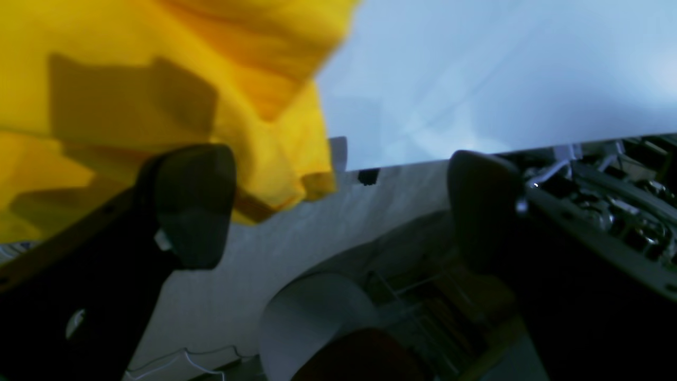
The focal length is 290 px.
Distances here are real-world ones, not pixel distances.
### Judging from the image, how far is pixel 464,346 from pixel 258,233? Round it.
I'd say 132 centimetres.

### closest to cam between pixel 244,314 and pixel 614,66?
Pixel 614,66 is closer.

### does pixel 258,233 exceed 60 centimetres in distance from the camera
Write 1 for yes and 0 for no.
1

